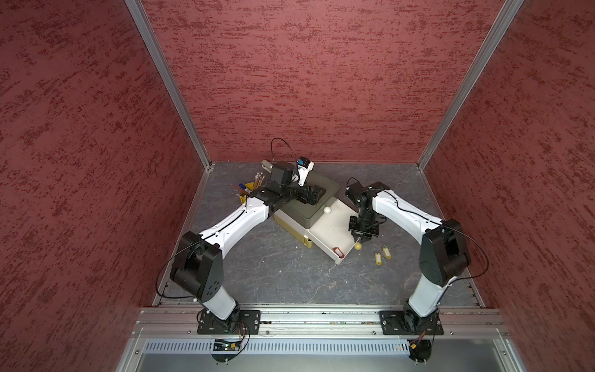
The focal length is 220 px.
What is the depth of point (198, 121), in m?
1.062
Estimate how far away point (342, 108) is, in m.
1.007
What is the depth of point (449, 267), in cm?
48.4
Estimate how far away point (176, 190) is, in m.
0.991
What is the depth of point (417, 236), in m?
0.521
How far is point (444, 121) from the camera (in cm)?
103.7
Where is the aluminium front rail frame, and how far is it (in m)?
(471, 324), 0.775 m
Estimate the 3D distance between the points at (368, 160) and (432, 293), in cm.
81.4
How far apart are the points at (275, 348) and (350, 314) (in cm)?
26.8
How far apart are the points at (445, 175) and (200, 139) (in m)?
1.219
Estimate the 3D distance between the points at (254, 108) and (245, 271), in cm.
69.1
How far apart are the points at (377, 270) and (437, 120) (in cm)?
74.9
